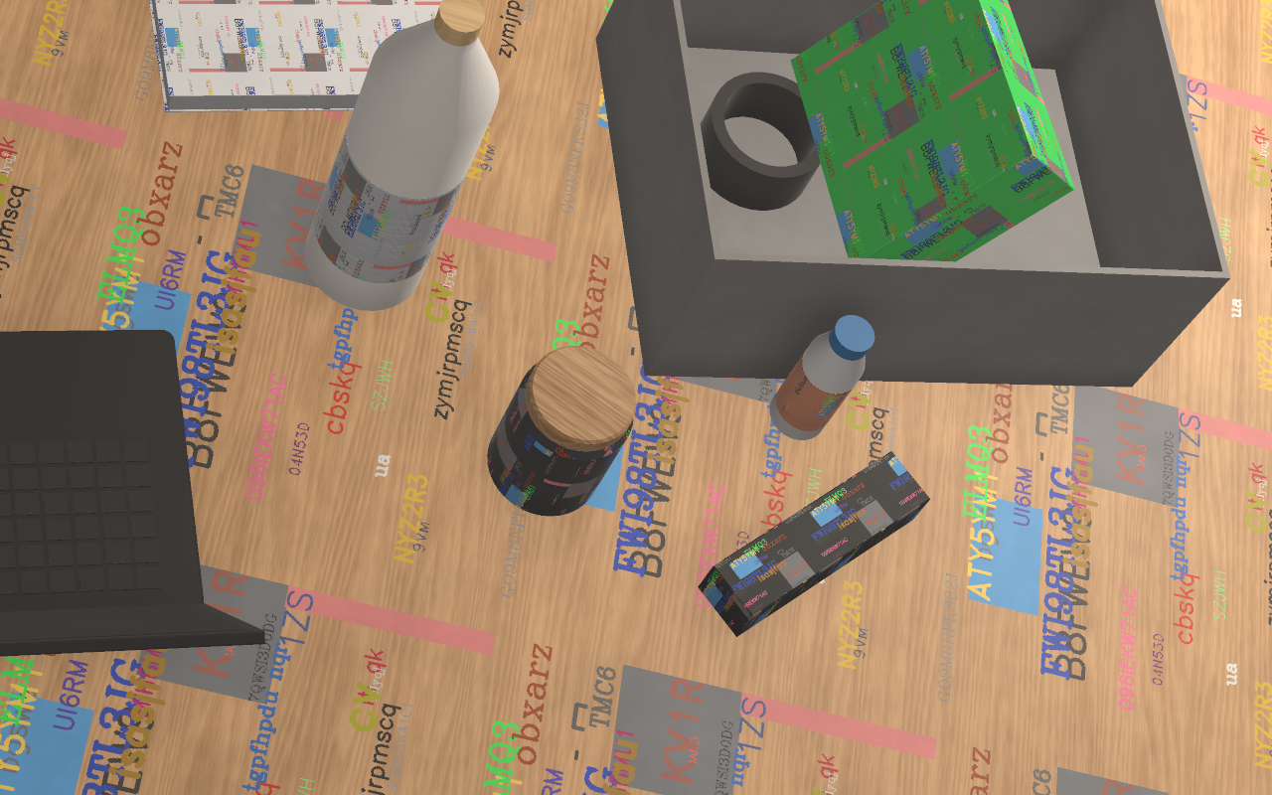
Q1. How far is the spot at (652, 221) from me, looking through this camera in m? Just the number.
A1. 2.13

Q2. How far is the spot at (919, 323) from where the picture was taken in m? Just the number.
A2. 2.12

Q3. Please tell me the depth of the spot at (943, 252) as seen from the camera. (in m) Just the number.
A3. 2.13

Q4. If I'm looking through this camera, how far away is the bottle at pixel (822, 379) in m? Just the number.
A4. 2.08

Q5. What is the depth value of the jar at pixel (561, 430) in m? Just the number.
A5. 1.97

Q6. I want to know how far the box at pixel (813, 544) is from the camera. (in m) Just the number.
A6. 2.07

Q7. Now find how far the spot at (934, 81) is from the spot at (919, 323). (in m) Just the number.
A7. 0.18

